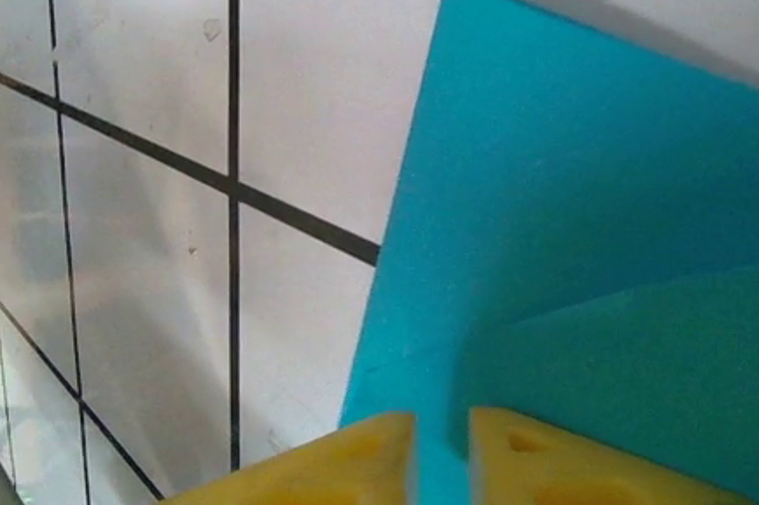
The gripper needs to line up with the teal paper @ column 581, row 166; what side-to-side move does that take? For the fingers to line up with the teal paper @ column 581, row 166, the hand should shift 0.6 inches to the right.
